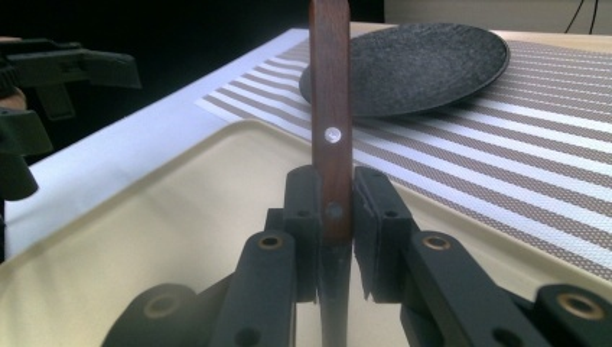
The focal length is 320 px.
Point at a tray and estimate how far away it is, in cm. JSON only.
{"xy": [165, 234], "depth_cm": 24.8}
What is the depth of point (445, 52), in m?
0.34
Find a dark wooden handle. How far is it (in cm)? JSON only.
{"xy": [332, 81], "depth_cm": 9.3}
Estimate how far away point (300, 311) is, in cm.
17.4
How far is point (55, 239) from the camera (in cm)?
26.7
